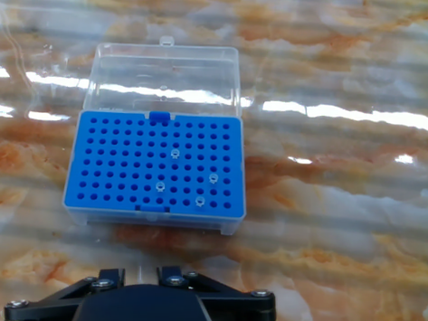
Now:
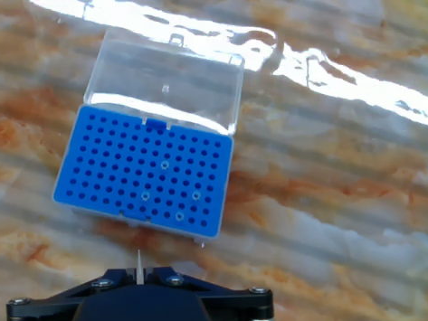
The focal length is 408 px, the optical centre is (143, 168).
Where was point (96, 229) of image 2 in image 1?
[114, 237]
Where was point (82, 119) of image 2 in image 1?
[84, 124]
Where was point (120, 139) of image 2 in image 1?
[125, 137]
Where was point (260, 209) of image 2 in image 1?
[284, 190]
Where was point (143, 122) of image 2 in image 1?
[146, 117]
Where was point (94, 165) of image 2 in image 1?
[102, 166]
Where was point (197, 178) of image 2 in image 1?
[211, 162]
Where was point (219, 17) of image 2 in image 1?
[204, 21]
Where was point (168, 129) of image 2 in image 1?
[173, 120]
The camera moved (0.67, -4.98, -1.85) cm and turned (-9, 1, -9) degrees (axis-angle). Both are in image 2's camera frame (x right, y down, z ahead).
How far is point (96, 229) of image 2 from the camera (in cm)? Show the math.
In image 1: (114, 237)
Lens distortion: small
Without the rotation = (114, 237) rotated by (9, -1, 9) degrees = (102, 167)
Disparity in y = 167 - 229 = -62 px
Pixels from centre = 167 - 168 = -1 px
Depth = (focal length × move down - pixels from centre × move ahead) / disparity = (408 × (-4.98) - (-1) × (-1.85)) / (-62) = (-2031.84 - 1.85) / (-62) = -2033.69 / (-62) = 32.8 cm
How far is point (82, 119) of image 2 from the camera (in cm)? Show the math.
In image 1: (84, 124)
Lens distortion: small
Without the rotation = (84, 124) rotated by (9, -1, 9) degrees = (88, 48)
Disparity in y = 48 - 119 = -71 px
Pixels from centre = 48 - 168 = -120 px
Depth = (focal length × move down - pixels from centre × move ahead) / disparity = (408 × (-4.98) - (-120) × (-1.85)) / (-71) = (-2031.84 - 222) / (-71) = -2253.84 / (-71) = 31.7 cm
